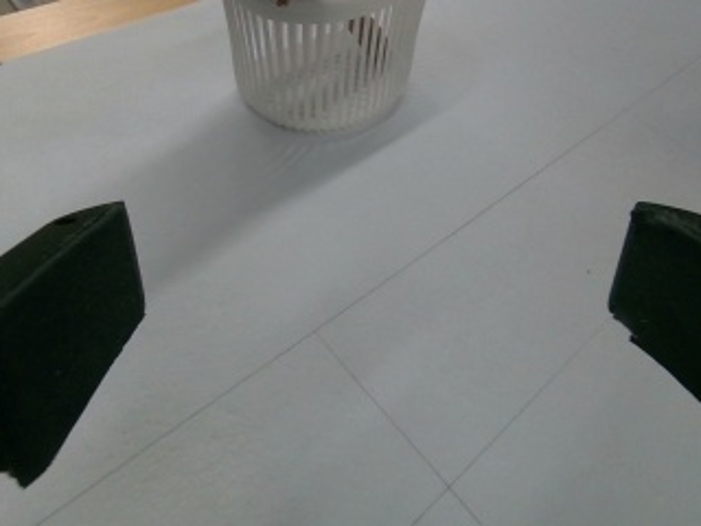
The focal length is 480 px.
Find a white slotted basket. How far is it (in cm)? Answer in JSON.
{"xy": [320, 49], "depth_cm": 26.2}
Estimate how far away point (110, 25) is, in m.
0.41
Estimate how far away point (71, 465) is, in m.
0.20
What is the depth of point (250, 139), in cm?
31.2
